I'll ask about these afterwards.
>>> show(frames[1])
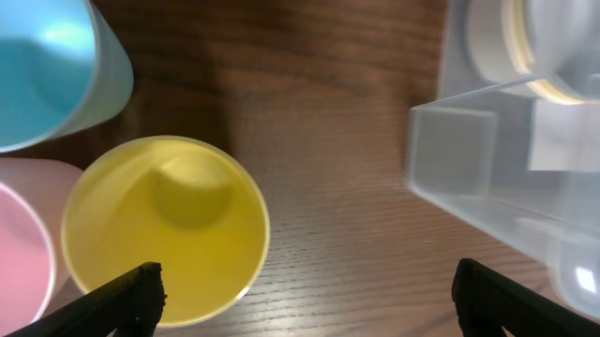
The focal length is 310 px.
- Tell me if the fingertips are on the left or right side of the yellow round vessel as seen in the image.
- right
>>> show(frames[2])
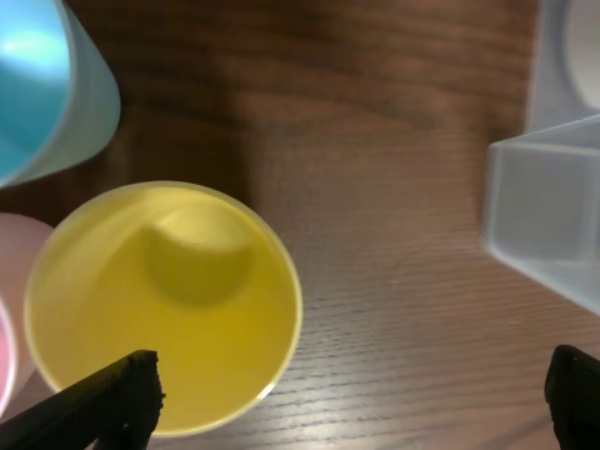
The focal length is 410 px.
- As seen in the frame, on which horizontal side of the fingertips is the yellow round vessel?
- left
